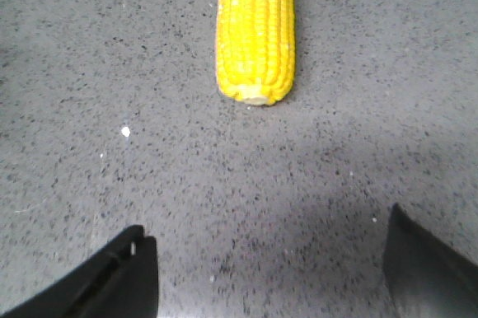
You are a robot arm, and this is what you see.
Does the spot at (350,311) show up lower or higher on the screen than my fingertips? lower
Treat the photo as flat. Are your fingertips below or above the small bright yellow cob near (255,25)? below
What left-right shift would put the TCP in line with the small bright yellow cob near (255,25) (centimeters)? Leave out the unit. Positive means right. -0.7
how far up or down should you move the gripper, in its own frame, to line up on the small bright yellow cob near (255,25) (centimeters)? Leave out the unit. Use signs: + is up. 4.9
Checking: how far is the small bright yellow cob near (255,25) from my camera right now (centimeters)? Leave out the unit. 25.1
